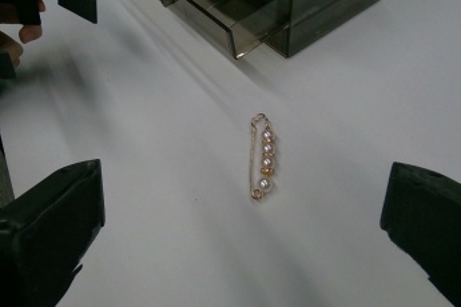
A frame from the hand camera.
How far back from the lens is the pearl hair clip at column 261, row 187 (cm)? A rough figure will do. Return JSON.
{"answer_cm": 22}
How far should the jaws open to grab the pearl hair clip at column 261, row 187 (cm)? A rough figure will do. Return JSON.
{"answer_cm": 2}
